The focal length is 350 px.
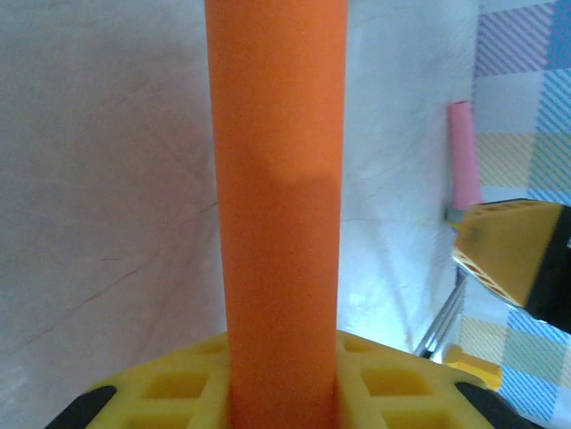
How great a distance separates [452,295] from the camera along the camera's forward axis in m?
0.586

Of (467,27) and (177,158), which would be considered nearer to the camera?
(177,158)

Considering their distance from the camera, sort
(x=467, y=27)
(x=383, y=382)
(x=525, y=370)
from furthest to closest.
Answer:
(x=525, y=370) → (x=467, y=27) → (x=383, y=382)

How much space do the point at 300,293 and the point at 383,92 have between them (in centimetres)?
25.7

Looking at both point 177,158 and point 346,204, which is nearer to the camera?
point 177,158

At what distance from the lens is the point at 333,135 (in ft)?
0.171

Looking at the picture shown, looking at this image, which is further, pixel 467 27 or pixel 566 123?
pixel 566 123

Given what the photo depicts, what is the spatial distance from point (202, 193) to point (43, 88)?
68 mm

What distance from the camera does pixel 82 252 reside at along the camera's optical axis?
11.7cm

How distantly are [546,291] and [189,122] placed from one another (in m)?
0.209

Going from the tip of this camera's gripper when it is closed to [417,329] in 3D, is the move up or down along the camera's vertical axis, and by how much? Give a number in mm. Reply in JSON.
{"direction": "down", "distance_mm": 112}

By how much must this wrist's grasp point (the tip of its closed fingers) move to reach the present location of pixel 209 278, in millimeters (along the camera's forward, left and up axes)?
(70, 34, 6)

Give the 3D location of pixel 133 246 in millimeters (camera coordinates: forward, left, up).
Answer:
(131, 55, -11)

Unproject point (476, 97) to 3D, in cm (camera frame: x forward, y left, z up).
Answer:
(55.4, -31.4, 18.8)

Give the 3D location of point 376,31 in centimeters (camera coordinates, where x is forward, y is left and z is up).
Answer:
(25.1, -6.9, 13.3)

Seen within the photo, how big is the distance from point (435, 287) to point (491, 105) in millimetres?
300

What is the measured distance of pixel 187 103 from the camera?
0.140 meters

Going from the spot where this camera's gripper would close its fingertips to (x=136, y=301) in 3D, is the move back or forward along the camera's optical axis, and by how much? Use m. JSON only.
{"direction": "forward", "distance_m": 0.043}

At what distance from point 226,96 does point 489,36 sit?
0.626 m

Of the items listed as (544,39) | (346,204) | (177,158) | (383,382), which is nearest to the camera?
(383,382)

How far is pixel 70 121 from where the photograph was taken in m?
0.109

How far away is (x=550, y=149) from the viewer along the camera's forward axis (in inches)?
20.22

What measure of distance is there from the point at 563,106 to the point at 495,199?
159mm

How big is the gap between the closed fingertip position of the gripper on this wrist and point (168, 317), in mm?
74

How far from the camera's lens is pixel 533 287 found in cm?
19.2

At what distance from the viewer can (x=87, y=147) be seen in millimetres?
114

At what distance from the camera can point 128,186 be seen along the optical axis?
126mm
